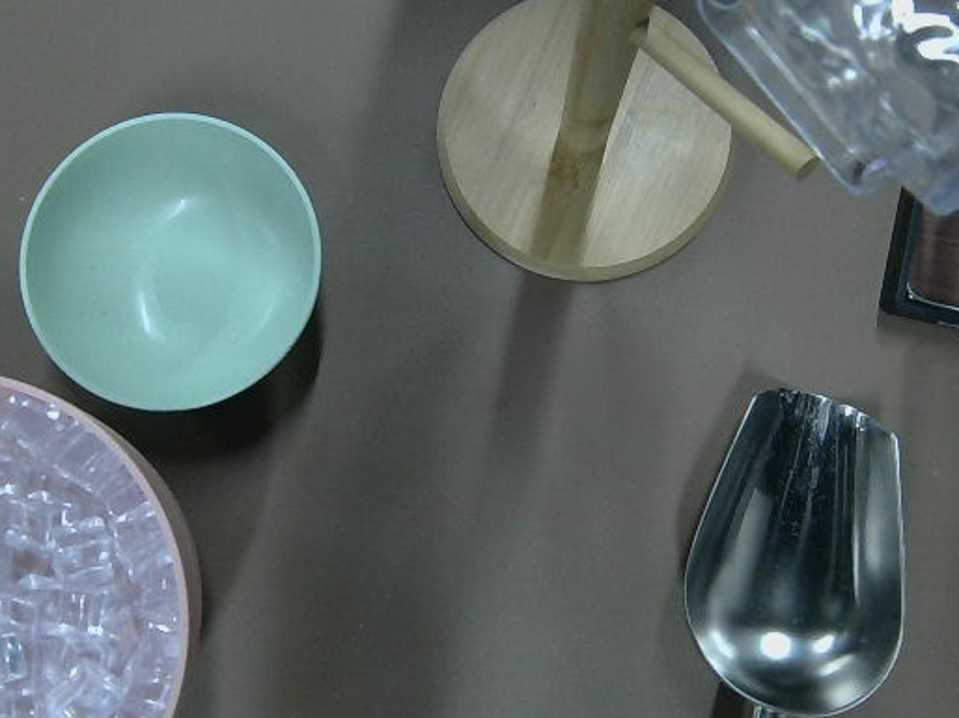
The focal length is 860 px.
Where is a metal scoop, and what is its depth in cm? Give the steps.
Position in the image: (797, 551)
Endpoints: (685, 596), (902, 596)
Size in pixels = 902 - 685 = 217 px
True size ~ 9.6 cm
Distance from the camera = focal length * true size / size in pixels = 860 * 9.6 / 217 = 38.0 cm
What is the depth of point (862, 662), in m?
0.37
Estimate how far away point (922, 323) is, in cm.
42.9
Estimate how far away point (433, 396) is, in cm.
43.1
